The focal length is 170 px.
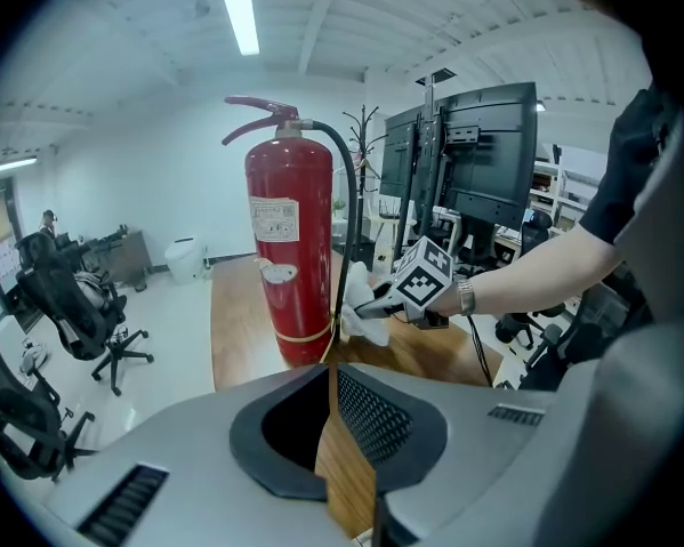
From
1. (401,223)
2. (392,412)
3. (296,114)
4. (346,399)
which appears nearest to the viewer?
(392,412)

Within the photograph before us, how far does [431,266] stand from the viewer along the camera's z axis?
0.227 metres

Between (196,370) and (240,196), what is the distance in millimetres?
2111

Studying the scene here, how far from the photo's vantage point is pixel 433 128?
0.697 metres

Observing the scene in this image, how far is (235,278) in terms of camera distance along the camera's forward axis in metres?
0.631

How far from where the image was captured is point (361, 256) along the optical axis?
6.109 ft

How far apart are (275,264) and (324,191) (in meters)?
0.121

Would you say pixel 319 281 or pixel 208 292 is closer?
pixel 319 281

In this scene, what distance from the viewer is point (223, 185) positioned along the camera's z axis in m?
1.863

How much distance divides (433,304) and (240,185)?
8.462 feet

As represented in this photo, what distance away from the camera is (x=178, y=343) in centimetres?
107.3

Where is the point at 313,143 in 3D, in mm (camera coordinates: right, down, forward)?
(-34, -163, 183)

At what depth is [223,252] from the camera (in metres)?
2.256

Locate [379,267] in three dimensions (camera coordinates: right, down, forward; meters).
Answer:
(0.527, -0.081, 2.383)

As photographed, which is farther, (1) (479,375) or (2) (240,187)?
(2) (240,187)

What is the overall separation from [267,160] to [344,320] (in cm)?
31.3

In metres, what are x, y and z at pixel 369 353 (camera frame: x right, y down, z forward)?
(0.063, 0.180, 0.366)

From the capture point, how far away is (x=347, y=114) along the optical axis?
1.105m

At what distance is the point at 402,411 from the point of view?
0.054 meters

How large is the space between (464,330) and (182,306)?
2.347m

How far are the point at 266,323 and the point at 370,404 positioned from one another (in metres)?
0.423

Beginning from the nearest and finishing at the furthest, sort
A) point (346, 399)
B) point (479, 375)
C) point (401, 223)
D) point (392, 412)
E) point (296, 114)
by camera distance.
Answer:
point (392, 412), point (346, 399), point (296, 114), point (479, 375), point (401, 223)

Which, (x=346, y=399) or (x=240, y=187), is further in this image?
(x=240, y=187)
